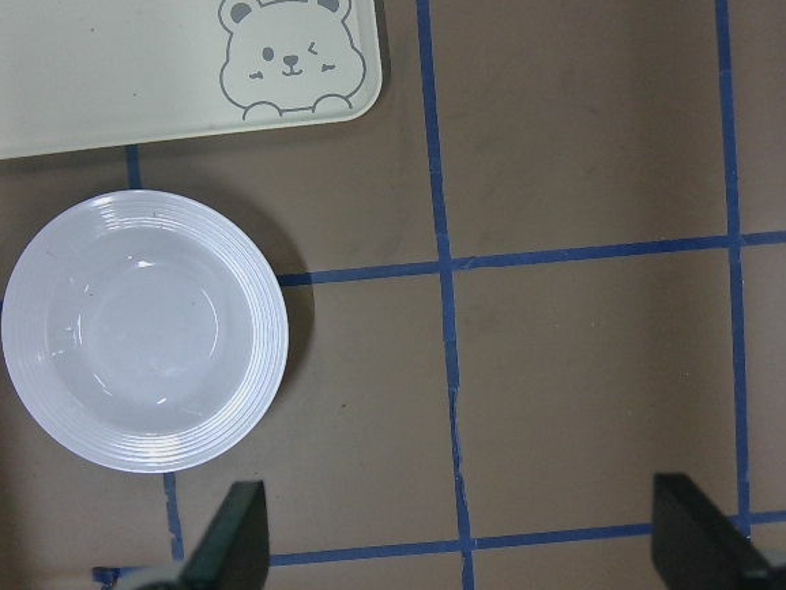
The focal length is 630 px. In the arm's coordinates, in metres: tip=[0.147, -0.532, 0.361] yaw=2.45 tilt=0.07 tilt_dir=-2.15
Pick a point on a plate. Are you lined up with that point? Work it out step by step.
Plate: at (143, 327)
Where the gripper would land: (429, 324)
Error right in the picture: about -0.234 m
Error up in the picture: about 0.002 m
Picture right, in the arm's axes = (cos(yaw), sin(yaw)) = (cos(2.45), sin(2.45)) = (-0.770, 0.638)
Picture up, in the arm's axes = (-sin(yaw), cos(yaw)) = (-0.638, -0.770)
Move = error right * picture right + error up * picture up = -0.234 * (-0.770, 0.638) + 0.002 * (-0.638, -0.770) = (0.179, -0.151) m
New position = tip + move = (0.147, -0.532) + (0.179, -0.151) = (0.326, -0.683) m
Length of the move = sqrt(0.179^2 + (-0.151)^2) = 0.234 m
Lined up (within 0.02 m)? 0.234 >= 0.02, so no
